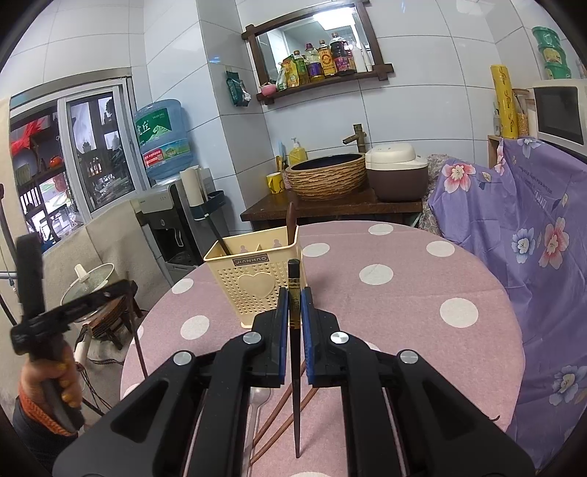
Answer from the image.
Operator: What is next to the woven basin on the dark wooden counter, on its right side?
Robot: a brown pot with a cream lid
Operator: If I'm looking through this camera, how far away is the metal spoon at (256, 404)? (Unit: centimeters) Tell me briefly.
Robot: It's roughly 23.8 cm from the lens.
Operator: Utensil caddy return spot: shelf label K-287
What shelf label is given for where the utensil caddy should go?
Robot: K-287
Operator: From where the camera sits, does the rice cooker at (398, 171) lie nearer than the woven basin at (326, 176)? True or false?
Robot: true
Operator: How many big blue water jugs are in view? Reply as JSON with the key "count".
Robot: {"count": 1}
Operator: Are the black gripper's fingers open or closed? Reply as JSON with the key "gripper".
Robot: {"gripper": "closed"}
